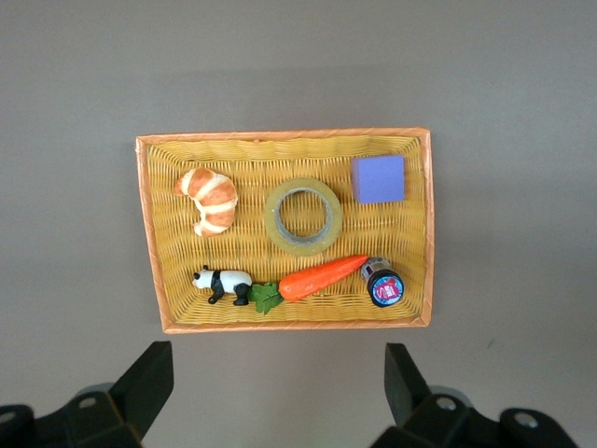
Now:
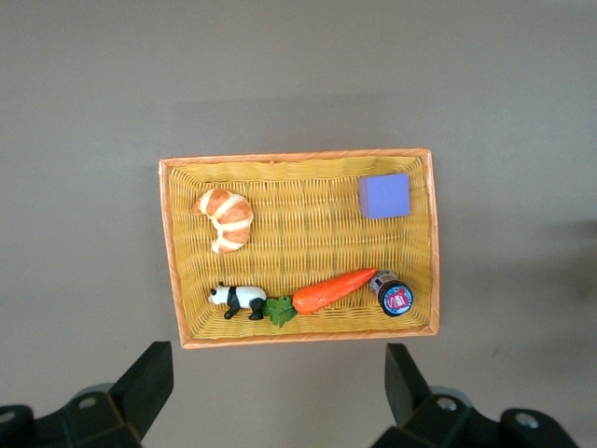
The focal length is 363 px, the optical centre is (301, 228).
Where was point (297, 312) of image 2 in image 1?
[283, 298]
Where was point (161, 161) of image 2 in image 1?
[138, 139]
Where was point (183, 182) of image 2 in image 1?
[163, 160]
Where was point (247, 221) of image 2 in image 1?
[231, 203]
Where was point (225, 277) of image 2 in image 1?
[210, 261]
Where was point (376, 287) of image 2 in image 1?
[366, 275]
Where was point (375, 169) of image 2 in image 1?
[369, 149]
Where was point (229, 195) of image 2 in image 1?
[212, 175]
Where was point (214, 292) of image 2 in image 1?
[197, 276]
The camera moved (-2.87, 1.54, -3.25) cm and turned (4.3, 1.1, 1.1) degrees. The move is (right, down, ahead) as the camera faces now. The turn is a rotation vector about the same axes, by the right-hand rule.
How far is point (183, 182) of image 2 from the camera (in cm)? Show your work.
Same point in image 1: (163, 160)
Lens distortion: small
Corrected for the turn = (163, 160) rotated by (-4.3, -1.1, -1.1) degrees = (155, 190)
Disparity in x = 155 − 183 = -28 px
Pixels from centre = 155 − 301 = -146 px
Depth = (focal length × move right − pixels from centre × move ahead) ÷ disparity = (363 × (-2.87) − (-146) × (-3.25)) ÷ (-28) = (-1041.81 − 474.5) ÷ (-28) = -1516.31 ÷ (-28) = 54.2 cm
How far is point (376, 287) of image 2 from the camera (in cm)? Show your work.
Same point in image 1: (366, 275)
Lens distortion: small
Corrected for the turn = (366, 275) rotated by (-4.3, -1.1, -1.1) degrees = (361, 302)
Disparity in x = 361 − 376 = -15 px
Pixels from centre = 361 − 301 = 60 px
Depth = (focal length × move right − pixels from centre × move ahead) ÷ disparity = (363 × (-2.87) − 60 × (-3.25)) ÷ (-15) = (-1041.81 − (-195)) ÷ (-15) = -846.81 ÷ (-15) = 56.5 cm
